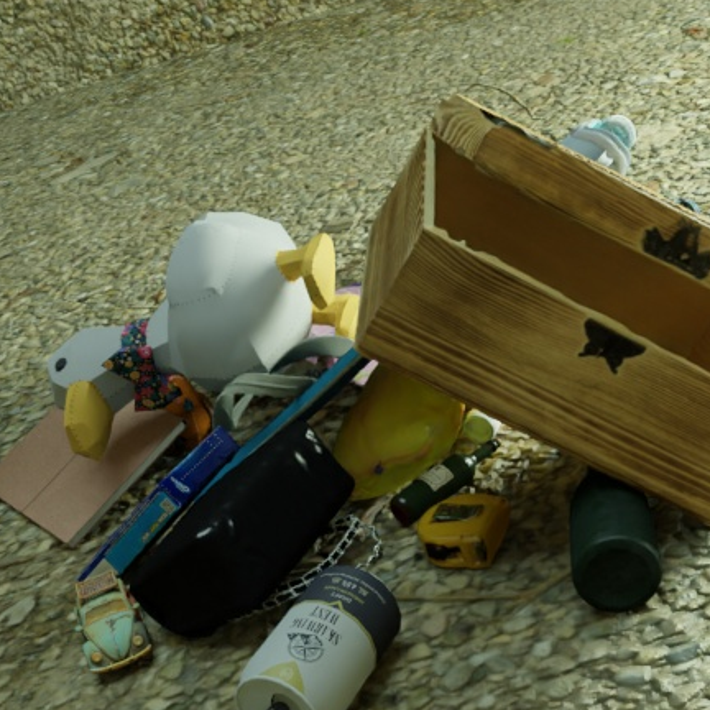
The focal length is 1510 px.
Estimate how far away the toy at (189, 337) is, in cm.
126.0
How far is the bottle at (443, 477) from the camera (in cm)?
112.3
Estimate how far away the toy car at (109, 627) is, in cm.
107.3
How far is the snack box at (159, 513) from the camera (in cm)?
112.1
